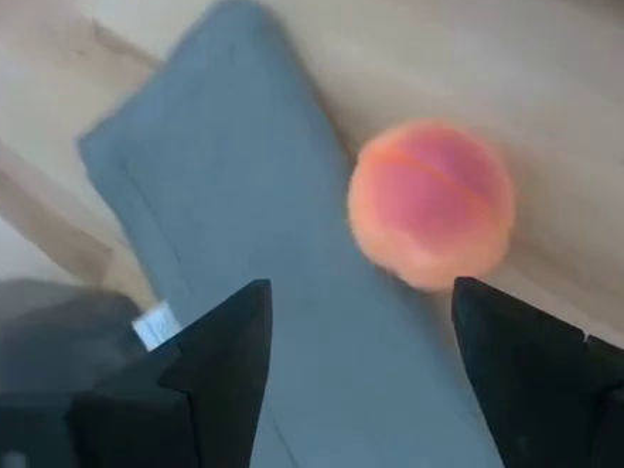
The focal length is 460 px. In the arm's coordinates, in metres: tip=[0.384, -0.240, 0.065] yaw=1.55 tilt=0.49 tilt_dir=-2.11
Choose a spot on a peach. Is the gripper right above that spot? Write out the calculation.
Peach: pixel (433, 202)
Going straight down, the gripper lands at: (403, 261)
Gap right in the picture ~ 0.011 m
Gap up in the picture ~ 0.019 m
Picture right, in the arm's axes = (cos(yaw), sin(yaw)) = (cos(1.55), sin(1.55)) = (0.021, 1.000)
Picture up, in the arm's axes = (-sin(yaw), cos(yaw)) = (-1.000, 0.021)
Move = gap right * picture right + gap up * picture up = 0.011 * (0.021, 1.000) + 0.019 * (-1.000, 0.021) = (-0.019, 0.011) m
Target = tip + move = (0.384, -0.240) + (-0.019, 0.011) = (0.365, -0.229) m
Distance to move = sqrt((-0.019)**2 + 0.011**2) = 0.022 m
Lined up (within 0.02 m)? 0.022 >= 0.02, so no
